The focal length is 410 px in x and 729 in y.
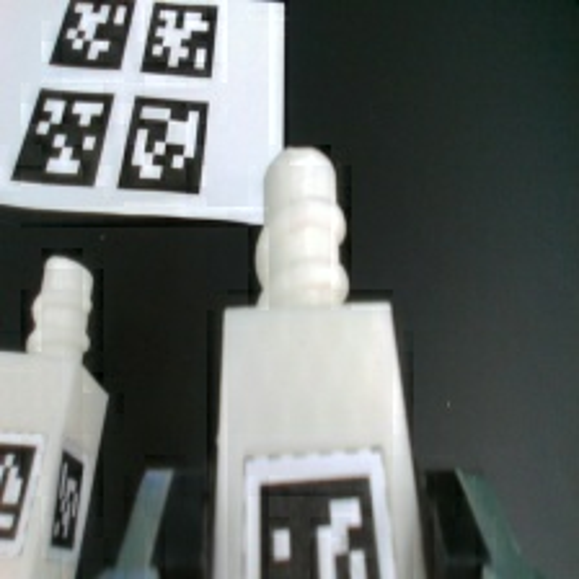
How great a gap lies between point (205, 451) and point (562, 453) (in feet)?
0.571

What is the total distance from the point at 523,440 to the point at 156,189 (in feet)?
0.703

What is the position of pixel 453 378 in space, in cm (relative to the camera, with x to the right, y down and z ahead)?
(8.3, 2.7, 21.2)

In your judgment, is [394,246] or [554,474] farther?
[394,246]

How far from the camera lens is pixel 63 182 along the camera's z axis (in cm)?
24.3

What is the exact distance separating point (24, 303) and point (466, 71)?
30.0 cm

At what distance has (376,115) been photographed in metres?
0.282

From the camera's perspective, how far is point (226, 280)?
0.225 m

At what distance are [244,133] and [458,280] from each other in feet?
0.466

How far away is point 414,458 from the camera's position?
19.6cm

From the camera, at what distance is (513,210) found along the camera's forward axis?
25.7 centimetres

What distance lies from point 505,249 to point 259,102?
0.165 metres

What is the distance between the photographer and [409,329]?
221 mm

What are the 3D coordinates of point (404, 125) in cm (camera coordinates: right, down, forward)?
(7.6, -6.1, 28.0)

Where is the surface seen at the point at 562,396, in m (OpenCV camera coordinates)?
(0.139, 0.033, 0.213)

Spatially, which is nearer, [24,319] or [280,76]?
[24,319]

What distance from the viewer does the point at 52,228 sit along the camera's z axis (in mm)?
231

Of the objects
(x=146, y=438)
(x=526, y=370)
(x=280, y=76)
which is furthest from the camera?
(x=280, y=76)

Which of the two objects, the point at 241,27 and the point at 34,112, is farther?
the point at 241,27

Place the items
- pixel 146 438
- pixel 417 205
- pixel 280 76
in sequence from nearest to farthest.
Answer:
pixel 146 438
pixel 417 205
pixel 280 76

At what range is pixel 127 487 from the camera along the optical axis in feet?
0.602

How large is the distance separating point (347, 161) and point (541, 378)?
12.9 centimetres

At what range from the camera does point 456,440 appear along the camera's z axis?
20.1 centimetres
